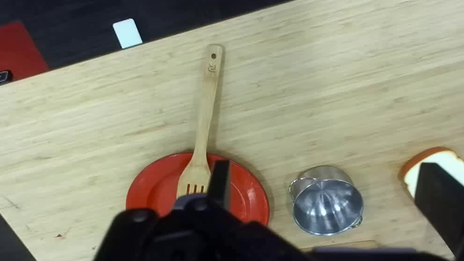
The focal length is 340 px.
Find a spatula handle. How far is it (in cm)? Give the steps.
Position in the image: (213, 56)
Edges: (198, 163), (215, 44)
Apparent span = sqrt((215 - 198)**2 + (163 - 44)**2) = 120 px
True span ~ 19.2 cm
Distance = focal length * true span / apparent span = 340 * 19.2 / 120 = 54.4 cm
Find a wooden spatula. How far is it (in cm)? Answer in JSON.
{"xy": [194, 177], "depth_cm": 56.2}
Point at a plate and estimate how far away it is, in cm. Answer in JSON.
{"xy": [153, 189], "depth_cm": 61.1}
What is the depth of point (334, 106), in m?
0.565
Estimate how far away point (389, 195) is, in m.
0.649
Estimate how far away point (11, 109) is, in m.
0.546
